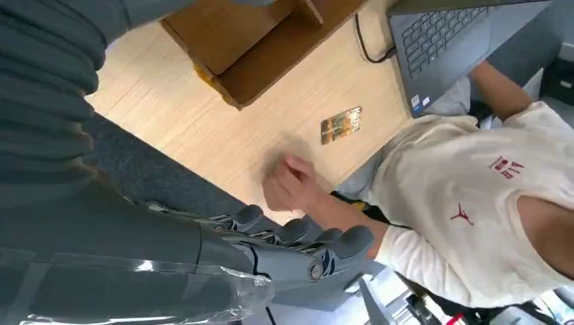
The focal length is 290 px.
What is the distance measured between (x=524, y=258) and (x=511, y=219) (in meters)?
0.08

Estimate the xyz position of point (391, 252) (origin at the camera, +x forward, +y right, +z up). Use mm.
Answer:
(660, 235, -200)

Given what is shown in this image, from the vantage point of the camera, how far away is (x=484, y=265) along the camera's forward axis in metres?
0.60

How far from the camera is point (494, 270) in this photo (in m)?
0.59

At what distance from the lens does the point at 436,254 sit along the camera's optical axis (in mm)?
655

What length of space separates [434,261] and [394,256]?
0.09 meters

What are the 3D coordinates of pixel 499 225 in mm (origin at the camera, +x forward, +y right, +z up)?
(595, 436, -126)

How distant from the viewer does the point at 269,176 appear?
1.659ft

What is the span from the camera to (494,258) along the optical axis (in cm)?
59.1

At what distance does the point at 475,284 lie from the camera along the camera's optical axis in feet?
1.99

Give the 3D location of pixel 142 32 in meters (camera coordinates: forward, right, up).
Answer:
(0.297, -0.148, 0.135)

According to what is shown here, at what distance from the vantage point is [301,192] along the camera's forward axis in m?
0.49

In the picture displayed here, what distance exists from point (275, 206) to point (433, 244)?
41.2cm

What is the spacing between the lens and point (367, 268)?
3.61 metres

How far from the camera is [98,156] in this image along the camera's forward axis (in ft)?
3.75
